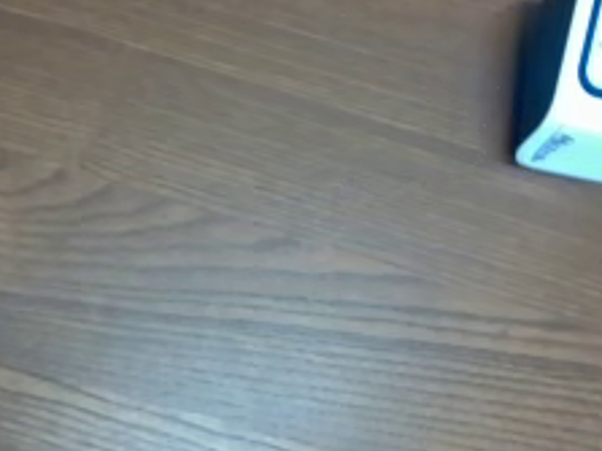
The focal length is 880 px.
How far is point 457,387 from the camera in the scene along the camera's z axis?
545 millimetres

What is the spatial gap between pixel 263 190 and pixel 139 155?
0.259 ft

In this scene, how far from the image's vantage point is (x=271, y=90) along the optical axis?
22.39 inches

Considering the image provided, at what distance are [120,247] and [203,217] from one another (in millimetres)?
54

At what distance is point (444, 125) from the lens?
59.5 cm

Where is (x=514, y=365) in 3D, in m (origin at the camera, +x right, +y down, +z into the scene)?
(0.129, 0.088, 0.559)

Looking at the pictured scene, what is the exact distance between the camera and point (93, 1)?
1.817 feet

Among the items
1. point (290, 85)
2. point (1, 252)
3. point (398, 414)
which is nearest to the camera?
point (1, 252)

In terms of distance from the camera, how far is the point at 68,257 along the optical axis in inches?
19.73

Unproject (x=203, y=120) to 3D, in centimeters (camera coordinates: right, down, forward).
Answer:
(-6.2, -6.4, 55.0)

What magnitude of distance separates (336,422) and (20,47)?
29.6 centimetres

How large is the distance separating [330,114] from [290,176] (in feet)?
0.17

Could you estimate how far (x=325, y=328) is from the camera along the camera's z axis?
533 millimetres

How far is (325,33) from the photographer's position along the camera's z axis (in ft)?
1.94

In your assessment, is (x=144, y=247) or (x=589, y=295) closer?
(x=144, y=247)

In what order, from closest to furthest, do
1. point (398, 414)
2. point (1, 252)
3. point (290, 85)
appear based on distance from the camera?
point (1, 252)
point (398, 414)
point (290, 85)

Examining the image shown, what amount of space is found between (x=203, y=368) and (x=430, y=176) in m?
0.19

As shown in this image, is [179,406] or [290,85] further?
[290,85]

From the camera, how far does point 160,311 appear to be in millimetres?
507

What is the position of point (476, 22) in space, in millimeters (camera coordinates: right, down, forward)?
(113, -132, 624)

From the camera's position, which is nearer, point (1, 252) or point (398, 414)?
point (1, 252)

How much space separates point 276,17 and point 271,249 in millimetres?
154

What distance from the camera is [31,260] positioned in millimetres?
495
